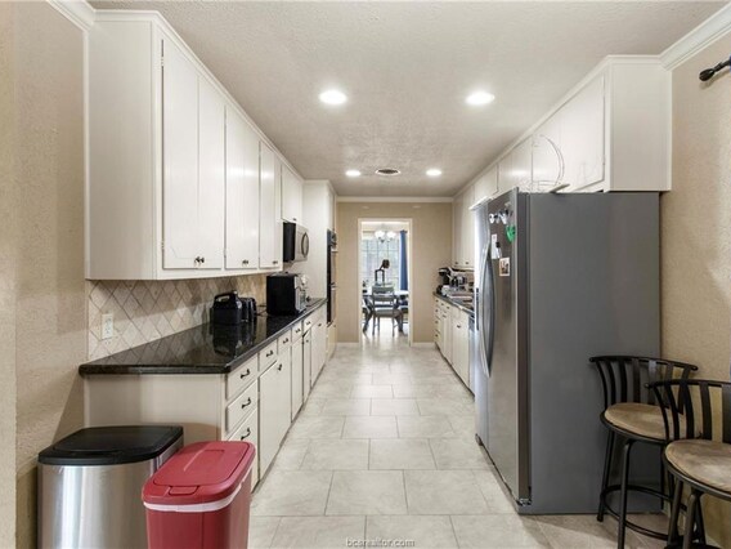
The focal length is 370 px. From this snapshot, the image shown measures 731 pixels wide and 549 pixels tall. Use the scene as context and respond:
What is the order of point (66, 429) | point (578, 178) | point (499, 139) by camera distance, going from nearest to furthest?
point (66, 429)
point (578, 178)
point (499, 139)

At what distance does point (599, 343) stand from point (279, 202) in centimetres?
312

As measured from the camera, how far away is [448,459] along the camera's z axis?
264 cm

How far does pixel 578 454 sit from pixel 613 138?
1.82 meters

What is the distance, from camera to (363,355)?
585 centimetres

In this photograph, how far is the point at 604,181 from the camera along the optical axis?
7.12ft

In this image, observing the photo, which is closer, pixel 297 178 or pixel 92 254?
pixel 92 254

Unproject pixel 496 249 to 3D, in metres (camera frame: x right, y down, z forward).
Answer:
(0.82, -0.16, 2.31)

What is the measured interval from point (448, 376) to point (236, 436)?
10.6ft

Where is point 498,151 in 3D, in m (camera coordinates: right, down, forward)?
(1.38, -1.27, 3.80)

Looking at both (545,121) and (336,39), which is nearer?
(336,39)

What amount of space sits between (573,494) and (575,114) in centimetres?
235

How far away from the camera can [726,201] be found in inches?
68.4

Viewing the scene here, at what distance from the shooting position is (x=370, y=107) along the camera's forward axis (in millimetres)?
2780

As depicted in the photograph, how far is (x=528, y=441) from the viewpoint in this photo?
81.1 inches

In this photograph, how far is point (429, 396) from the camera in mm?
3963

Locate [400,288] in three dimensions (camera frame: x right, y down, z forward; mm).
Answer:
(1053, 391, 10865)

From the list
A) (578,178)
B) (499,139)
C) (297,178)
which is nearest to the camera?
(578,178)

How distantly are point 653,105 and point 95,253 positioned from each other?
3102mm

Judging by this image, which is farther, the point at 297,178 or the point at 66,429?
the point at 297,178

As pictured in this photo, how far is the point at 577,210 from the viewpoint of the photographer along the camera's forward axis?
2052mm

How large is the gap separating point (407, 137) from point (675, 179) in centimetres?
206

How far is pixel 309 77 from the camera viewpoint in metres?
2.36
